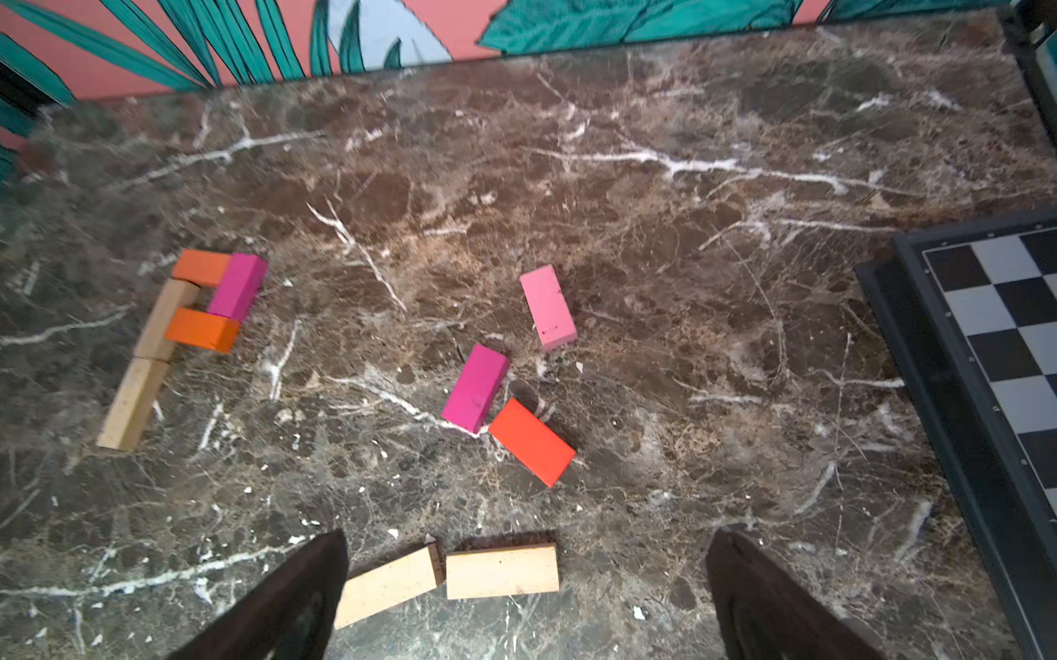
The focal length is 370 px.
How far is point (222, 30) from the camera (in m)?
0.438
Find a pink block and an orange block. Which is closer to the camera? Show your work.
Pink block: pixel (482, 374), depth ≈ 28.8 cm
Orange block: pixel (196, 328), depth ≈ 34.2 cm
Depths: 28.8 < 34.2
Answer: pink block
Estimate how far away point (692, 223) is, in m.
0.316
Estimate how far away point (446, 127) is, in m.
0.391
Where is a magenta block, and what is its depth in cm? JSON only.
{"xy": [244, 276], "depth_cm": 35.2}
